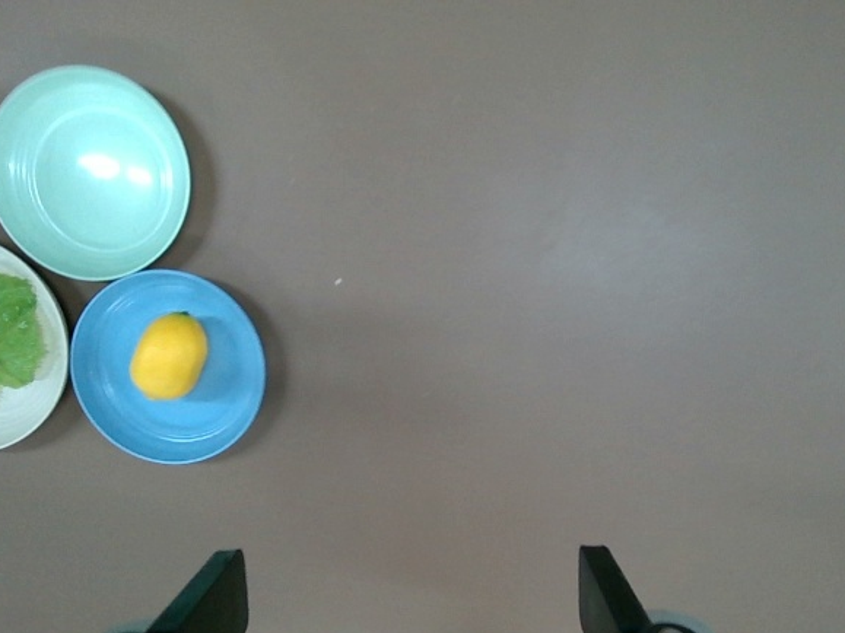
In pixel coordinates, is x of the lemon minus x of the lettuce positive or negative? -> Positive
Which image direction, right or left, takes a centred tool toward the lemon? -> Left
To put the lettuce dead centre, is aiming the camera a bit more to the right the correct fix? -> No
